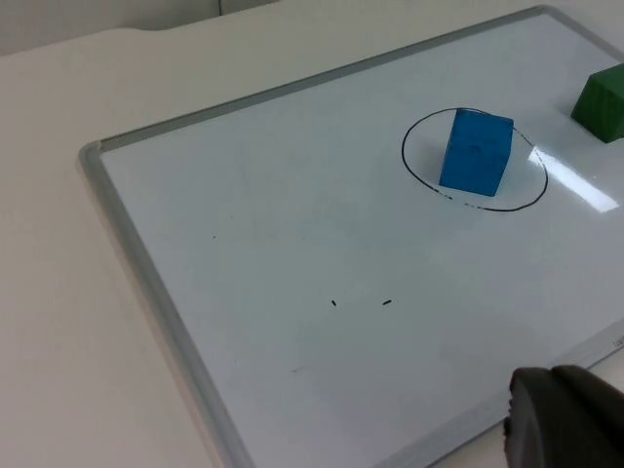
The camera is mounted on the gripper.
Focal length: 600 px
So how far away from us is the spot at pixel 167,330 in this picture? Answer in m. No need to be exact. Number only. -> 0.43
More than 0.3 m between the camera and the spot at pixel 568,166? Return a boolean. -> true
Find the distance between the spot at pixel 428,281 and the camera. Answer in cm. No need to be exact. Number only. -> 47
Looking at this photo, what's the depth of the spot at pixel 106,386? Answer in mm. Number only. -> 404
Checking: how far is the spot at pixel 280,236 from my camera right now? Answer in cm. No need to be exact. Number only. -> 49
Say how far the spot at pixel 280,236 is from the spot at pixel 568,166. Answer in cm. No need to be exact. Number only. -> 28
